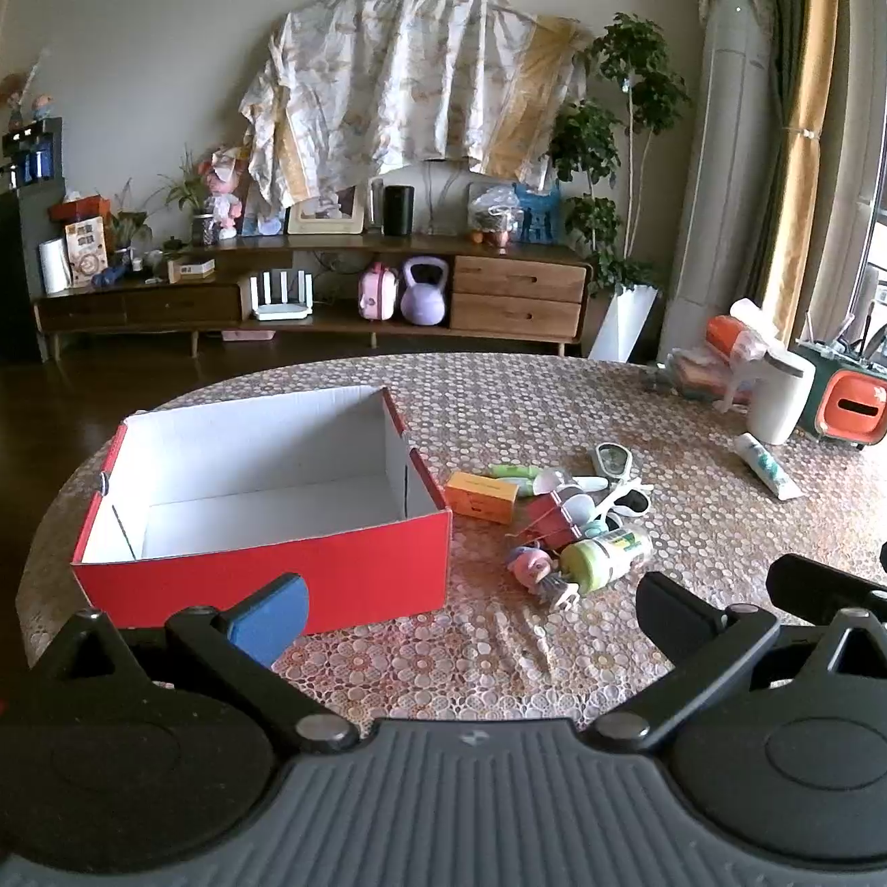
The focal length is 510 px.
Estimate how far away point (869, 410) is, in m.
0.688
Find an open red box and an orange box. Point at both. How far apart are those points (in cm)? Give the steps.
Open red box: at (260, 566), depth ≈ 31.0 cm
Orange box: at (482, 496), depth ≈ 50.3 cm
Difference in the image plane ≈ 15.2 cm
Depth difference = 50.3 - 31.0 = 19.3 cm
Distance = sqrt(difference in the image plane^2 + depth difference^2) = sqrt(15.2^2 + 19.3^2) = 24.6 cm
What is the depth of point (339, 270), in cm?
207.6
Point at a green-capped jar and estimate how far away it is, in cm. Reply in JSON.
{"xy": [605, 557], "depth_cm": 42.0}
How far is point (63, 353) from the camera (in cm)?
191.7
